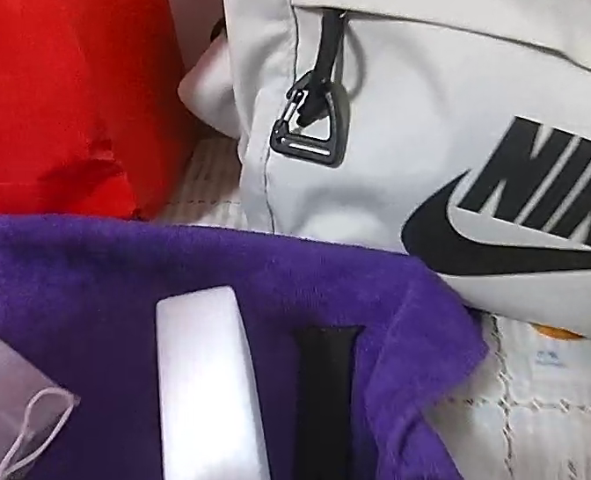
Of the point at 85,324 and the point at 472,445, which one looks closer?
the point at 472,445

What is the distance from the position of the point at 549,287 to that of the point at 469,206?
5.1cm

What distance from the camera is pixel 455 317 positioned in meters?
0.21

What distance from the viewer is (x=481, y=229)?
21.0 cm

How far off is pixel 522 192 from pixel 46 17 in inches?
7.81

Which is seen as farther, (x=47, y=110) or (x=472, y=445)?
(x=47, y=110)

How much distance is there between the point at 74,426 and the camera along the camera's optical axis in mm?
211

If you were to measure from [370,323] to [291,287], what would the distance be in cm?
3.8

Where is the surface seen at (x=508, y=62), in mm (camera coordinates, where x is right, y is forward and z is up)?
(81, 185, 68)

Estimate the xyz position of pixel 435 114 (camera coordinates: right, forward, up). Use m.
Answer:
(0.054, 0.199, 0.049)

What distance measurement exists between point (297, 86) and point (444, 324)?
0.367 ft

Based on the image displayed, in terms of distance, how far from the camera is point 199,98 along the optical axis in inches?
10.42

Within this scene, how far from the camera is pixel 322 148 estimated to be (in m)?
0.22

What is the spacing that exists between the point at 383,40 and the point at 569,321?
0.14 meters

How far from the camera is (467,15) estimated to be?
0.18m

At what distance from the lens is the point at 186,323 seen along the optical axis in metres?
0.19

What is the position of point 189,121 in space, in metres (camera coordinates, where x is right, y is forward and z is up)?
(-0.064, 0.334, 0.076)

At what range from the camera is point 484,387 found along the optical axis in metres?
0.22

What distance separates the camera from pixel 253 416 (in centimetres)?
16.1

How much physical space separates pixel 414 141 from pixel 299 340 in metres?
0.10

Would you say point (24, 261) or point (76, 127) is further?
point (24, 261)

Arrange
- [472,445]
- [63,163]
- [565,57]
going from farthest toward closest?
[63,163] → [472,445] → [565,57]

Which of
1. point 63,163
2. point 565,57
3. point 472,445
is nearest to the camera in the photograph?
point 565,57
